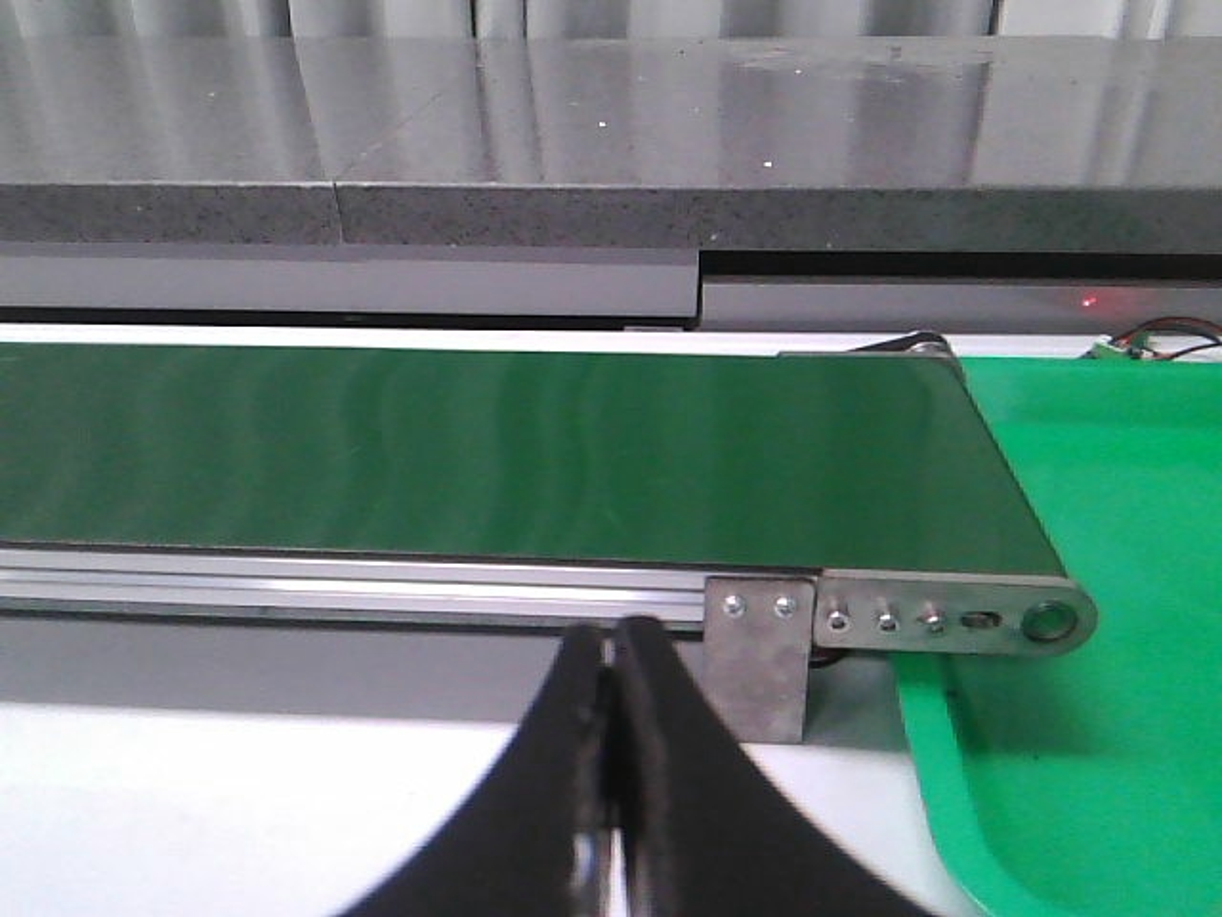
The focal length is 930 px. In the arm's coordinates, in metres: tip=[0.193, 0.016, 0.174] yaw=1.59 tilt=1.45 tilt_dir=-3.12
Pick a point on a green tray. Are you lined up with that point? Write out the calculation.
Green tray: pixel (1072, 768)
Going straight down, the gripper lands: below the picture
Gap right in the picture ≈ 0.132 m
Gap up in the picture ≈ 0.124 m
Picture right, in the arm's axes = (cos(yaw), sin(yaw)) = (cos(1.59), sin(1.59)) = (-0.019, 1.000)
Picture up, in the arm's axes = (-sin(yaw), cos(yaw)) = (-1.000, -0.019)
Move = gap right · picture right + gap up · picture up = 0.132 · (-0.019, 1.000) + 0.124 · (-1.000, -0.019) = (-0.127, 0.130) m
Target = tip + move = (0.193, 0.016) + (-0.127, 0.130) = (0.066, 0.146) m
Distance to move = √((-0.127)² + 0.130²) = 0.182 m
Lined up (within 0.02 m)? 0.182 ≥ 0.02, so no
